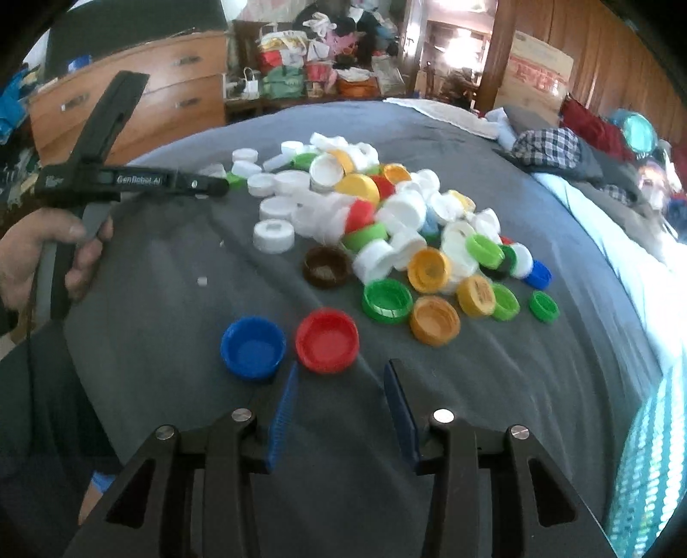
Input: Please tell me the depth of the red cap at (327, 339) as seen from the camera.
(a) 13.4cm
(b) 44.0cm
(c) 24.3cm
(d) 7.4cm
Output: (a)
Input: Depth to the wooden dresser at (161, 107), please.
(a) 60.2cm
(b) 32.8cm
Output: (a)
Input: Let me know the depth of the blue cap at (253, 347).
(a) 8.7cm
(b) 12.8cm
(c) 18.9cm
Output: (b)
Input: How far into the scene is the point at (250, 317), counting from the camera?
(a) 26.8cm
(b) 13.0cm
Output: (b)
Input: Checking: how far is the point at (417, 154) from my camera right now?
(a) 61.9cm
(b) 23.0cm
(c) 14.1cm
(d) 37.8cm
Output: (d)
